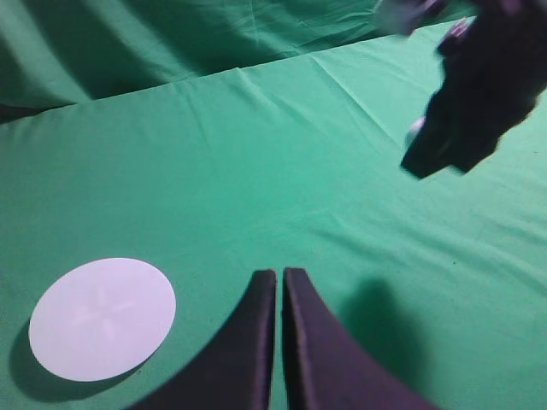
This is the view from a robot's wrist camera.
How far is it from the spot at pixel (493, 86) over to the spot at pixel (484, 93) in centimeters?
0.7 centimetres.
How far is it from the spot at pixel (291, 265) over to the spot at pixel (450, 268)?
Options: 22.2 centimetres | 9.7 centimetres | 14.6 centimetres
14.6 centimetres
How far is it from the spot at pixel (161, 306) over to the spot at pixel (37, 294)?
Options: 8.1 centimetres | 12.5 centimetres | 29.6 centimetres | 19.3 centimetres
12.5 centimetres
quick q: the spot at pixel (450, 268) under 20 centimetres from the cam?
Options: Yes | No
No
